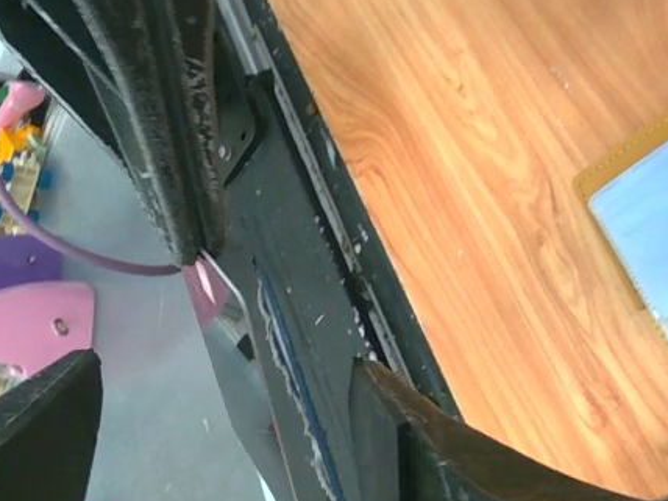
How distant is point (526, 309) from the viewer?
29.1 centimetres

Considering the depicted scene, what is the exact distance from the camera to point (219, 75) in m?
0.502

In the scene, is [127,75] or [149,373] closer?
[127,75]

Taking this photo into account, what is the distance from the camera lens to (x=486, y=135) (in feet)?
1.043

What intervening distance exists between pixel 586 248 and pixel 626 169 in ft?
0.110

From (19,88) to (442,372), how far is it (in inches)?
29.97

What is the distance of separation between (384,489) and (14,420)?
5.8 centimetres

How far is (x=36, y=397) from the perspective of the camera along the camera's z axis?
4.31 inches

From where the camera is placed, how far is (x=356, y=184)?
0.384 metres

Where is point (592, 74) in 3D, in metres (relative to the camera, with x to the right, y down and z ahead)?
(0.100, -0.069, 0.281)

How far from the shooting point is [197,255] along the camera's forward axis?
14.1cm

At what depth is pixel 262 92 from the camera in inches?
18.43

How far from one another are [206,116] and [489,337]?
20.5cm

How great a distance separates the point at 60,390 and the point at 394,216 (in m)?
0.260

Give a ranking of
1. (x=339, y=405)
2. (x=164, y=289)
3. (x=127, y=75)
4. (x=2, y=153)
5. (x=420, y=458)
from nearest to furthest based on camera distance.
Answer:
1. (x=420, y=458)
2. (x=127, y=75)
3. (x=339, y=405)
4. (x=164, y=289)
5. (x=2, y=153)

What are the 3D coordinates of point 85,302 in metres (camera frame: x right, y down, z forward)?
(-0.264, 0.054, 0.684)

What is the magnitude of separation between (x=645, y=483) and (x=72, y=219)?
0.684 meters

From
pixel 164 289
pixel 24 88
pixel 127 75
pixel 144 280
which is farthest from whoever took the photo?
pixel 24 88

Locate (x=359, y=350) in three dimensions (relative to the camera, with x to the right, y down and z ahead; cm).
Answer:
(1.3, 5.4, 36.5)

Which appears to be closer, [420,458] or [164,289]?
[420,458]

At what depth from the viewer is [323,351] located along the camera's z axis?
1.281 ft

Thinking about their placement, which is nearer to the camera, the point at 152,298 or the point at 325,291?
the point at 325,291

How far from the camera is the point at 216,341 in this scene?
1.571 ft
